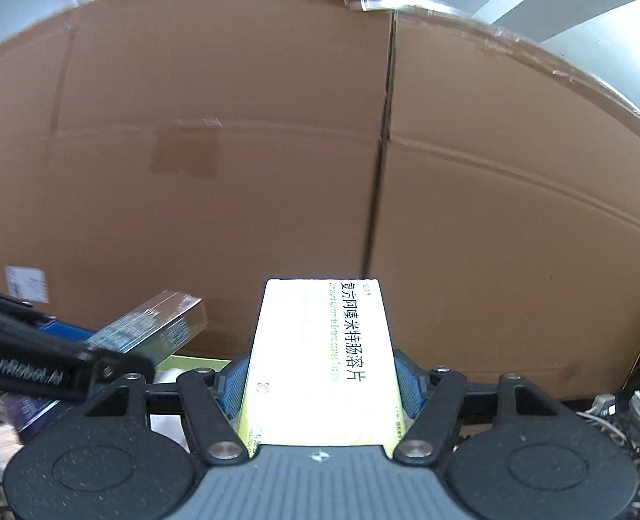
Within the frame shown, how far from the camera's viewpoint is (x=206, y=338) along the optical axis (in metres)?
0.300

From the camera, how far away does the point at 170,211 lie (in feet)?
0.881

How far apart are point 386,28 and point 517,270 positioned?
0.900ft

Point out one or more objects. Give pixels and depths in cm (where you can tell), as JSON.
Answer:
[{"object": "silver box", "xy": [155, 326], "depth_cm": 17.0}, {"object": "flat yellow-and-white medicine box", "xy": [320, 357]}]

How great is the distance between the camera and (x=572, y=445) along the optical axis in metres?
0.044

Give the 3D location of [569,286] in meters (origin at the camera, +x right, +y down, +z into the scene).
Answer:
(0.296, 0.027, 0.302)

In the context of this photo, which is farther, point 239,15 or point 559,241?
point 559,241

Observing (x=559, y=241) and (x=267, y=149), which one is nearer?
(x=267, y=149)

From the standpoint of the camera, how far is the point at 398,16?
0.237m

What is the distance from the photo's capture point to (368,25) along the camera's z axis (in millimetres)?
239

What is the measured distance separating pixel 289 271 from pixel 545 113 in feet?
1.048

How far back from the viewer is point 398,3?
0.223 m

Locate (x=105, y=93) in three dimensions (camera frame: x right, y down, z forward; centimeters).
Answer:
(-20.8, -16.6, 23.4)

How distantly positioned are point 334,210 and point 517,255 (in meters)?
0.196

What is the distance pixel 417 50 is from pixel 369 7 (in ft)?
0.197

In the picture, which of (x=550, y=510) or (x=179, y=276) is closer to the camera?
(x=550, y=510)

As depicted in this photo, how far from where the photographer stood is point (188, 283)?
11.26 inches

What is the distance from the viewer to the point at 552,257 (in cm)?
29.3
